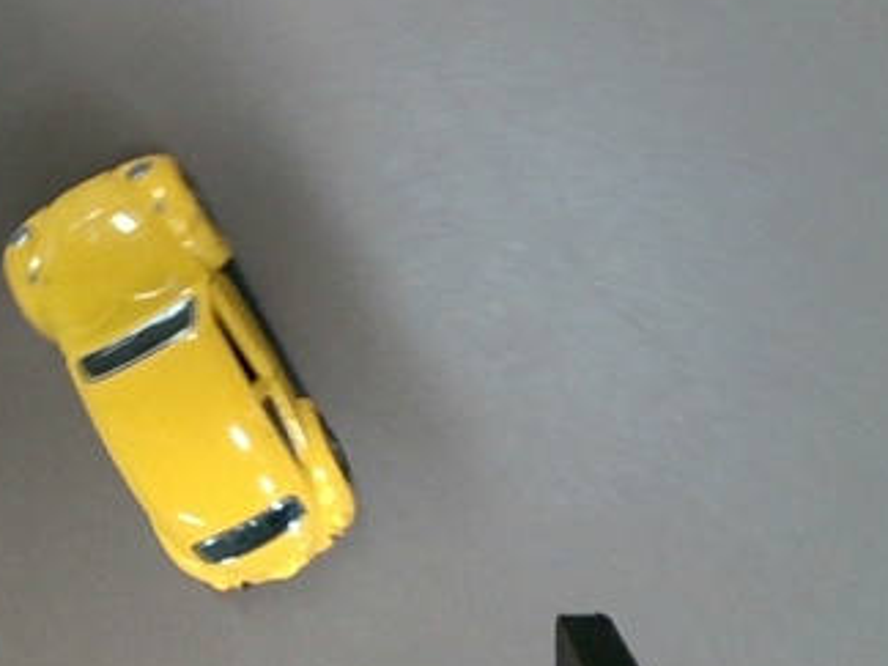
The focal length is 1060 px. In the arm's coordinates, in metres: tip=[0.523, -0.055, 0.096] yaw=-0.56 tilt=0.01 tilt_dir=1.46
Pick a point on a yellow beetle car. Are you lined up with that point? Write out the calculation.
Yellow beetle car: at (124, 275)
Going straight down, the gripper lands at: (263, 506)
Error right in the image ≈ -0.029 m
Error up in the image ≈ 0.048 m
Image right, in the arm's axes = (cos(yaw), sin(yaw)) = (cos(-0.56), sin(-0.56)) = (0.847, -0.531)
Image up, in the arm's axes = (-sin(yaw), cos(yaw)) = (0.531, 0.847)
Move = error right × image right + error up × image up = -0.029 × (0.847, -0.531) + 0.048 × (0.531, 0.847) = (0.001, 0.056) m
Goal = tip + move = (0.523, -0.055) + (0.001, 0.056) = (0.524, 0.001) m
Length of the move = √(0.001² + 0.056²) = 0.056 m
Lined up (within 0.02 m)? 0.056 ≥ 0.02, so no
